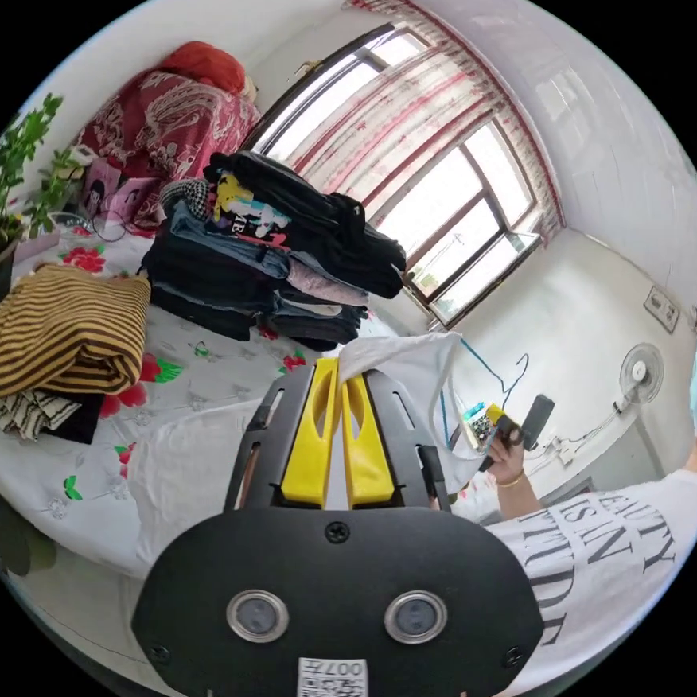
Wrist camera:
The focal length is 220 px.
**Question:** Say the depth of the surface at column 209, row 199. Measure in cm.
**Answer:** About 37.5 centimeters

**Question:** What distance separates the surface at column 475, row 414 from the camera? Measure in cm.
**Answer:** About 204.1 centimeters

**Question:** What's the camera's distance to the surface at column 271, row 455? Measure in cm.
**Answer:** About 6.7 centimeters

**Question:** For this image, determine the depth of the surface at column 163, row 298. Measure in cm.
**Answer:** About 43.6 centimeters

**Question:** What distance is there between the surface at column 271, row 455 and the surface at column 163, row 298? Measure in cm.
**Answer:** About 59.2 centimeters

